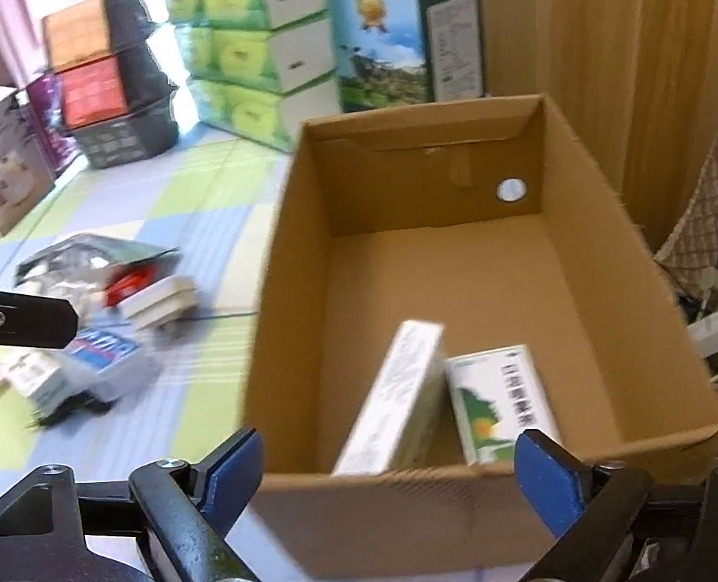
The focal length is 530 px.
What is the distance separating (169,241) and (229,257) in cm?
9.3

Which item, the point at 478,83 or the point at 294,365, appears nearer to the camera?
the point at 294,365

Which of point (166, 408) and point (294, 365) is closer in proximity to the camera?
point (294, 365)

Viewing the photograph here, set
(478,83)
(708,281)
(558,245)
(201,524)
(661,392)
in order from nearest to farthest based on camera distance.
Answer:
(201,524) < (661,392) < (558,245) < (478,83) < (708,281)

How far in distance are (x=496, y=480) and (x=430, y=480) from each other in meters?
0.026

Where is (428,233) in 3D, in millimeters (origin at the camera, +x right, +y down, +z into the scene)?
(65, -55, 505)

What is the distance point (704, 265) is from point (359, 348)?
26.37 inches

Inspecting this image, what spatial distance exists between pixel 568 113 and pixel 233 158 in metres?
0.523

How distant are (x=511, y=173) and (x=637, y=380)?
24.4 centimetres

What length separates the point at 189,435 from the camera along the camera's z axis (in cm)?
38.4

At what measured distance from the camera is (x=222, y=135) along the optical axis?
29.55 inches

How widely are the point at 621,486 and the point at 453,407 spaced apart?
0.276 m

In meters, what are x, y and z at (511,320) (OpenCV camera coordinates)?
(0.120, 0.023, 0.412)

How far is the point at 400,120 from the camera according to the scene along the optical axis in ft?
1.428

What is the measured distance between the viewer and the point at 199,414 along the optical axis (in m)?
0.398

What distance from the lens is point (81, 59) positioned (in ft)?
2.028

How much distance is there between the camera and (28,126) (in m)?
0.666

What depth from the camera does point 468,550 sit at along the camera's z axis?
0.251 metres

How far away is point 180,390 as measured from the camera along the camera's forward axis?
1.378 ft

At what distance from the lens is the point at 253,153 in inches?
27.11

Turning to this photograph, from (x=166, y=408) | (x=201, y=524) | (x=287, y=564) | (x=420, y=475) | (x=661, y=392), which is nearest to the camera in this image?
(x=201, y=524)

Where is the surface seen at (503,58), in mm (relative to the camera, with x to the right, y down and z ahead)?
(212, -350, 731)

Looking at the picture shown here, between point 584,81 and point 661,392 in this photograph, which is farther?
point 584,81
